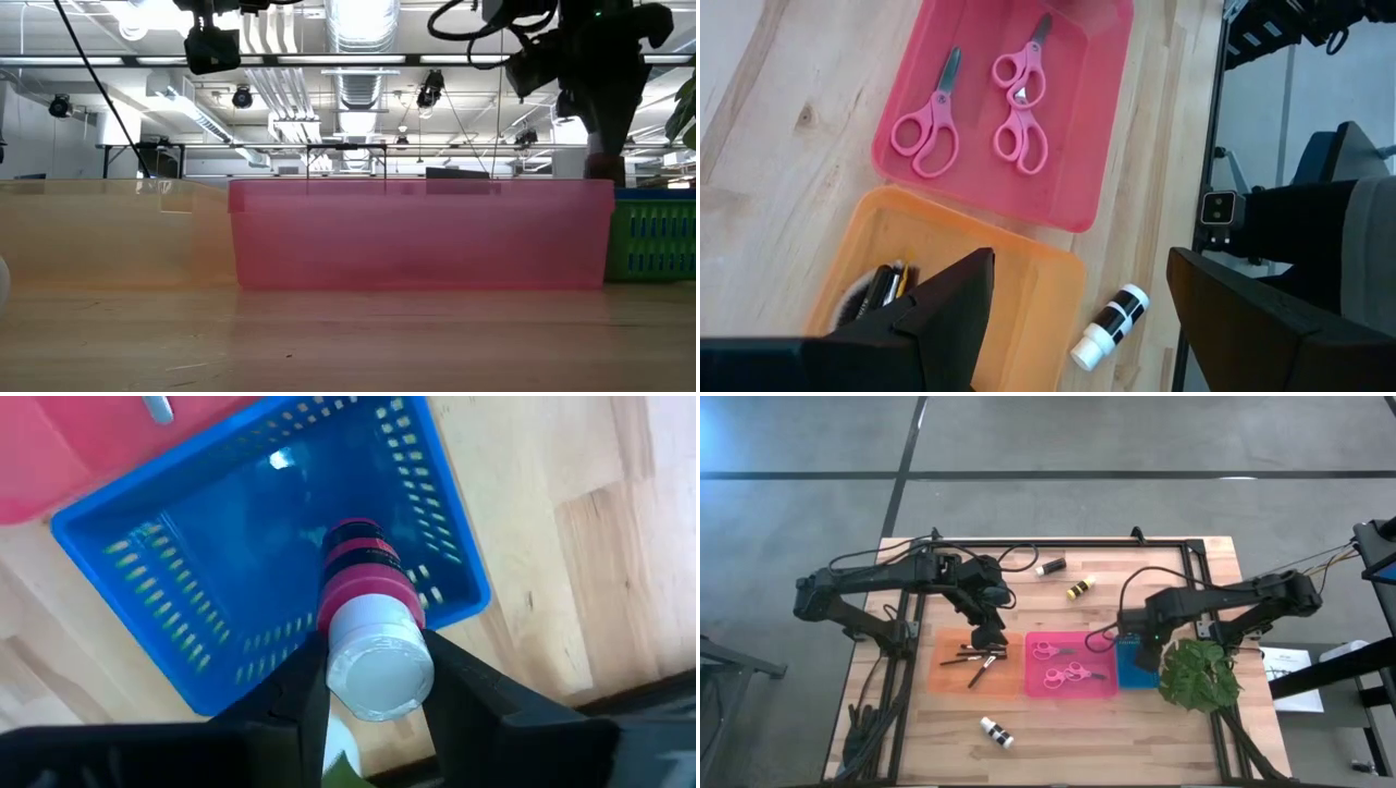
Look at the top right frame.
Measured from the camera, the white-and-black bottle at 1112,326 is 35.7 centimeters away.
With the gripper as reference, the white-and-black bottle at 1112,326 sits to the right.
To point straight at the white-and-black bottle at 1112,326, the robot's hand shifts in its camera picture down.
